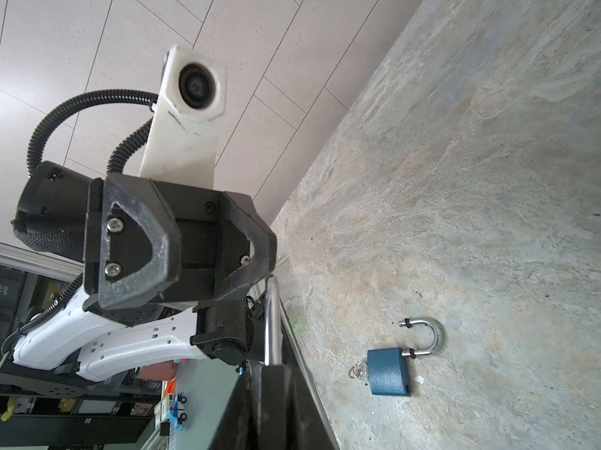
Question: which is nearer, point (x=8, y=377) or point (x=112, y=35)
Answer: point (x=8, y=377)

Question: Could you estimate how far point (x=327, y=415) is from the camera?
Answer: 0.323m

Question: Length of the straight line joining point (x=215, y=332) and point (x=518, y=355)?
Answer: 0.315m

